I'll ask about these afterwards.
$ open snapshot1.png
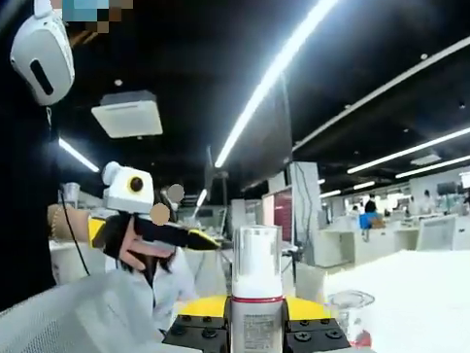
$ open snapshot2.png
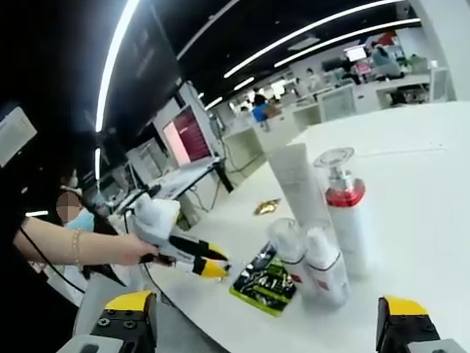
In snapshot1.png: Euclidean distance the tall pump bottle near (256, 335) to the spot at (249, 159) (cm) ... 99
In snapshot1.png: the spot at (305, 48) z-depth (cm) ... 198
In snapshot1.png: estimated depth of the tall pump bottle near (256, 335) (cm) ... 8
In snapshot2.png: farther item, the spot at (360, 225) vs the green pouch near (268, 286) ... green pouch near (268, 286)
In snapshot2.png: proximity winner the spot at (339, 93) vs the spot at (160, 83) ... spot at (160, 83)
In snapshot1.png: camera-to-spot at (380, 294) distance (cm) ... 38
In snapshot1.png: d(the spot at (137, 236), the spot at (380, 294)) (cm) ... 60
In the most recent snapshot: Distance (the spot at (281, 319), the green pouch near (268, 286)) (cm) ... 6
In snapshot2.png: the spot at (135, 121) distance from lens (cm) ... 100
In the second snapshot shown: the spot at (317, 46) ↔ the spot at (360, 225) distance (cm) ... 565
